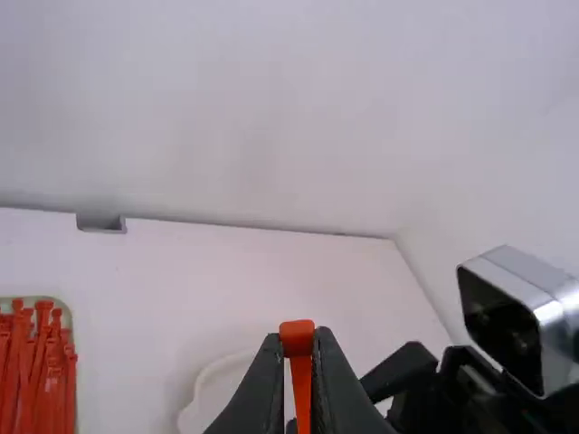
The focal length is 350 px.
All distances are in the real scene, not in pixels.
Q: Tell me how far it is between pixel (283, 305) and pixel (508, 276).
A: 52.3 cm
Q: How far does the camera sit from pixel (46, 403)?
A: 34.0 cm
Q: If you measured straight from pixel (412, 201) to pixel (223, 33) with a ruler, what would you get?
A: 67.2 cm
Q: Give the depth of pixel (412, 201) relative to the camera.
A: 91.9 cm
